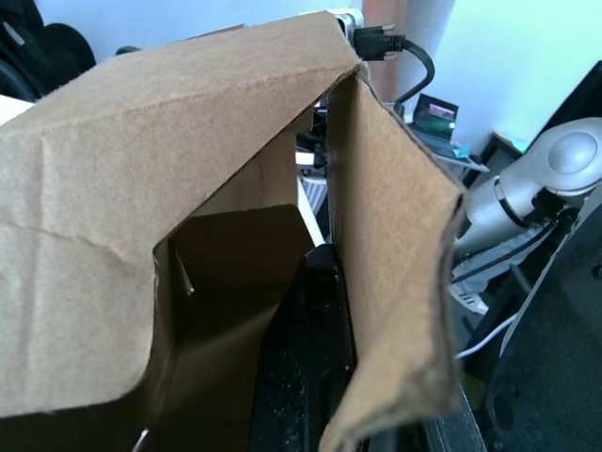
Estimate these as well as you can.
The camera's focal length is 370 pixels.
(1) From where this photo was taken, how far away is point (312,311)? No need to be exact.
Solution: 7 centimetres.
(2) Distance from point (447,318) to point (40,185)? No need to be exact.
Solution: 8 centimetres.
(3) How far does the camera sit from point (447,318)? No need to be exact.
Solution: 6 centimetres.
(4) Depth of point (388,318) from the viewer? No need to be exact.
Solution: 7 centimetres.
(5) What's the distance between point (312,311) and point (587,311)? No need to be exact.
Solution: 30 centimetres.
